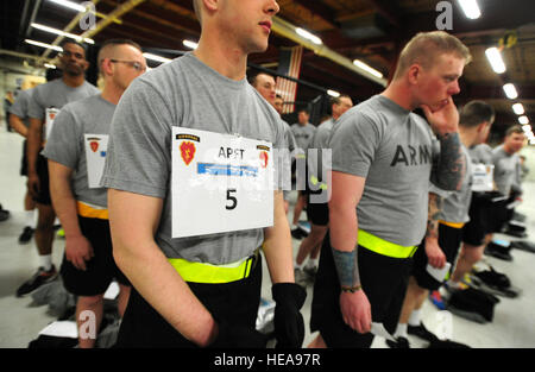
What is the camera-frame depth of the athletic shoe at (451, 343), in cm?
183.4
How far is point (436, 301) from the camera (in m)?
2.49
